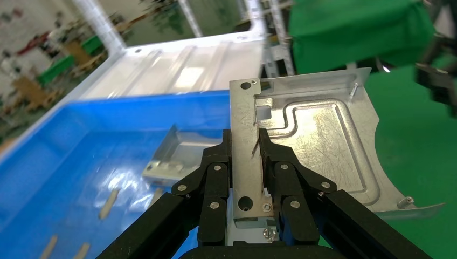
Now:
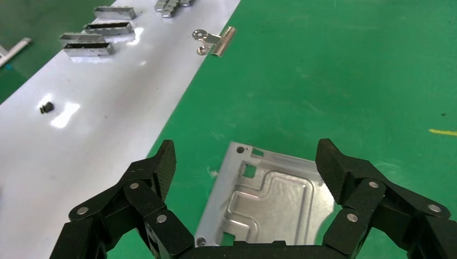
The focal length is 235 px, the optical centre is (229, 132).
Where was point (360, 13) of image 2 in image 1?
[410, 182]
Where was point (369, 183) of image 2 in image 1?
on the gripper
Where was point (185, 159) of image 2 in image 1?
out of view
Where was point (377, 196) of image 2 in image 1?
on the gripper
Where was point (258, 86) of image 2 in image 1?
out of view
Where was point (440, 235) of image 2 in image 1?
on the gripper
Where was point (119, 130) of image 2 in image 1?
out of view
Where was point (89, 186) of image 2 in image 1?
out of view
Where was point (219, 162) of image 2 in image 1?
out of view
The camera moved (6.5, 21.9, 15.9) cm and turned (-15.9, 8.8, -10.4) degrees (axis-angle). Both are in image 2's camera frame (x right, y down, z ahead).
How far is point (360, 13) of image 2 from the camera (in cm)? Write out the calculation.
Same point in image 1: (410, 182)
Lens distortion: small
Corrected for the turn = (410, 182) rotated by (15.9, -8.8, 10.4) degrees = (349, 140)
Parallax in y = 140 - 13 = 127 px
Pixels from centre = 140 - 132 = 8 px
Depth = (focal length · move down - pixels from centre · move ahead) / parallax = (235 · 21.9 - 8 · 15.9) / 127 = (5146.5 - 127.2) / 127 = 5019.3 / 127 = 39.5 cm
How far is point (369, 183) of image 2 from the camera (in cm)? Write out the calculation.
Same point in image 1: it moves with the camera, so can't triangulate
Depth ≈ 10.6 cm
